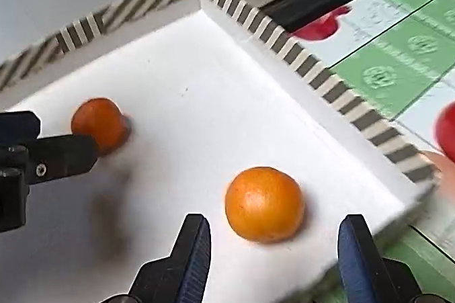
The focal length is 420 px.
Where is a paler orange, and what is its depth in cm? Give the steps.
Position in the image: (265, 205)
Edges: (224, 205), (306, 205)
Size in the image = 306 − 224 = 82 px
True size ≈ 3.5 cm
Depth = focal length × true size ÷ size in the image = 420 × 3.5 ÷ 82 = 17.9 cm
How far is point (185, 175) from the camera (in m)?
0.215
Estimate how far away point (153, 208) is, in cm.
20.2
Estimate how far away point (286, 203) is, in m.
0.169
